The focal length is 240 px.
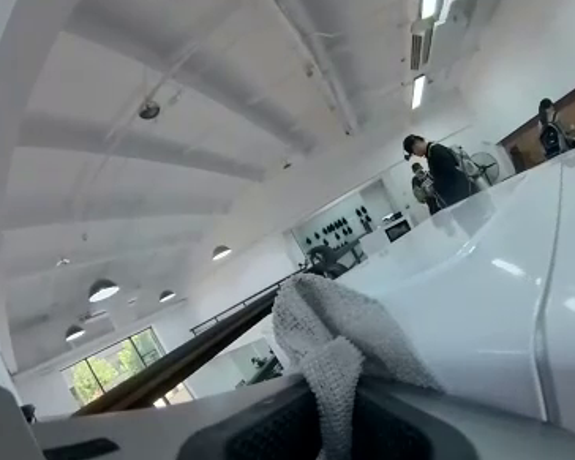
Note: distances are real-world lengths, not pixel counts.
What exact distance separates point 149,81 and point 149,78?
54 millimetres

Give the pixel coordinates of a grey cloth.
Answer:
[319,329]

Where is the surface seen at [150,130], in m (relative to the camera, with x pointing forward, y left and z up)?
(3.436, 2.099, 1.509)

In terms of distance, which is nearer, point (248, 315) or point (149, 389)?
point (149, 389)

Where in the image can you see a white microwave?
[547,297]

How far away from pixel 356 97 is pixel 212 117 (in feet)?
9.127

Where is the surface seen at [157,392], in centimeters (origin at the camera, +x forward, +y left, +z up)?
(48.9, 33.5, -37.9)

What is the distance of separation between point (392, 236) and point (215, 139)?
12.040ft

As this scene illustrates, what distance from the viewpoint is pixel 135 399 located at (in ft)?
1.444

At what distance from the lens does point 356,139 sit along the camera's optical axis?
5889 mm

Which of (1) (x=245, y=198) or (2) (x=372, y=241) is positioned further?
(1) (x=245, y=198)

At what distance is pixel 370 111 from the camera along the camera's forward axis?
5226mm

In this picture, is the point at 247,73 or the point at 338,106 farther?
the point at 338,106

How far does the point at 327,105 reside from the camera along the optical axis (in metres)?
4.445

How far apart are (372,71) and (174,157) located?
3.788m

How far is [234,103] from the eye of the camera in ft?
11.594

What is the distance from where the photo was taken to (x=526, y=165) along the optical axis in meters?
3.105

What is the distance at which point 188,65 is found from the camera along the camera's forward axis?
2.553m

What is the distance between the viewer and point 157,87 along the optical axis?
6.637 ft
